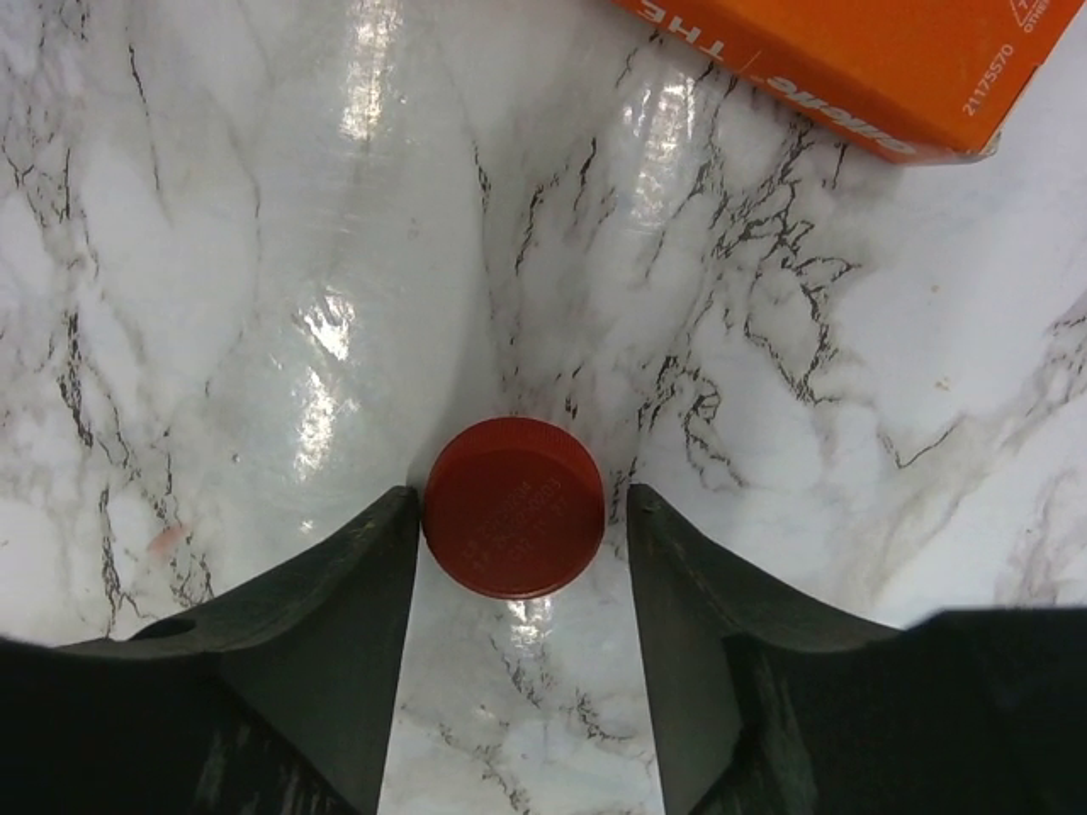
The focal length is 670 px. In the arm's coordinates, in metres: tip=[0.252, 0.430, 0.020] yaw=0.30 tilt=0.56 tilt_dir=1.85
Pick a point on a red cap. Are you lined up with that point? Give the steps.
Red cap: pixel (515, 491)
Spot straight below the gripper: (520, 499)
Offset right in the image ≈ 0.000 m
Offset up in the image ≈ 0.005 m
Image right, in the arm's axes = (cos(yaw), sin(yaw)) = (cos(0.30), sin(0.30)) = (0.955, 0.296)
Image up, in the arm's axes = (-sin(yaw), cos(yaw)) = (-0.296, 0.955)
Move = offset right * image right + offset up * image up = 0.000 * (0.955, 0.296) + 0.005 * (-0.296, 0.955) = (-0.001, 0.005) m
New position = tip + move = (0.252, 0.430) + (-0.001, 0.005) = (0.251, 0.435) m
Distance to move = sqrt((-0.001)^2 + 0.005^2) = 0.005 m
Lined up (within 0.02 m)? 0.005 < 0.02, so yes
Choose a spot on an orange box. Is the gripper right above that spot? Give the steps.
Orange box: pixel (919, 80)
Spot straight below the gripper: (520, 499)
Offset right in the image ≈ 0.065 m
Offset up in the image ≈ 0.080 m
Image right, in the arm's axes = (cos(yaw), sin(yaw)) = (cos(0.30), sin(0.30)) = (0.955, 0.296)
Image up, in the arm's axes = (-sin(yaw), cos(yaw)) = (-0.296, 0.955)
Move = offset right * image right + offset up * image up = 0.065 * (0.955, 0.296) + 0.080 * (-0.296, 0.955) = (0.038, 0.096) m
New position = tip + move = (0.252, 0.430) + (0.038, 0.096) = (0.290, 0.526) m
Distance to move = sqrt(0.038^2 + 0.096^2) = 0.103 m
Lined up (within 0.02 m)? 0.103 >= 0.02, so no
